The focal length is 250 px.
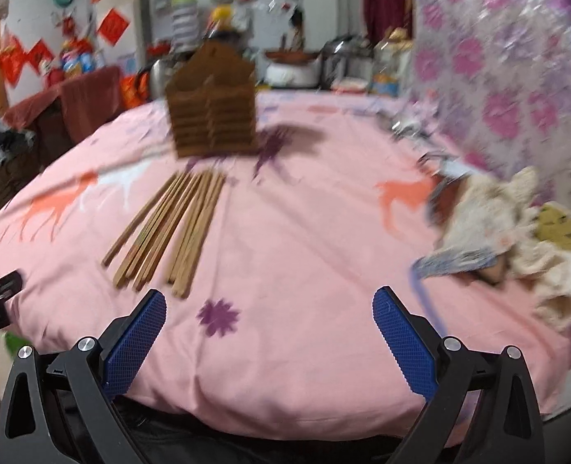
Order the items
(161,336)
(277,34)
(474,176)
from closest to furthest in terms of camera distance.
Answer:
(161,336)
(474,176)
(277,34)

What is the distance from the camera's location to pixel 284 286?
0.691ft

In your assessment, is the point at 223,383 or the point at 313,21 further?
the point at 313,21

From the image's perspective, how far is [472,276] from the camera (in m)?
0.202

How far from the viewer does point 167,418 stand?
5.48 inches

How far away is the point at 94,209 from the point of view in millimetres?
283

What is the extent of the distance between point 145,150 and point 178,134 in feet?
0.322

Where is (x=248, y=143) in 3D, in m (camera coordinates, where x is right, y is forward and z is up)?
(-0.059, 0.390, 0.142)

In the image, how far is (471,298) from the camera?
186mm

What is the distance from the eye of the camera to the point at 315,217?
277 millimetres

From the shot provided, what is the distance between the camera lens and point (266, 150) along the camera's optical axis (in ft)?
1.306

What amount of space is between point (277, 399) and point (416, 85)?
88.2 centimetres

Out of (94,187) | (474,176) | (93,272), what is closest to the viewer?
(93,272)

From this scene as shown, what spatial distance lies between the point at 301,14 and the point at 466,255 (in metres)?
2.545

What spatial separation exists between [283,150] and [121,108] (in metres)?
2.209

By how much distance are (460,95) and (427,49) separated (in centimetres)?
21.3

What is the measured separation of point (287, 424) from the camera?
0.134 meters

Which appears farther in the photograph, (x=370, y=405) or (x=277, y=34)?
(x=277, y=34)

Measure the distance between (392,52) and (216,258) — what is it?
90.0 cm

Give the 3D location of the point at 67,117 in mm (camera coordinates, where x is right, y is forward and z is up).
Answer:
(-1499, 1122, 772)

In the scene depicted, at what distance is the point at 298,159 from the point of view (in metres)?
0.376

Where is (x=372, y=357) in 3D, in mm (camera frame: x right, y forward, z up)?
(64, 161, -92)

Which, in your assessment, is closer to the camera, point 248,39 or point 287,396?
point 287,396
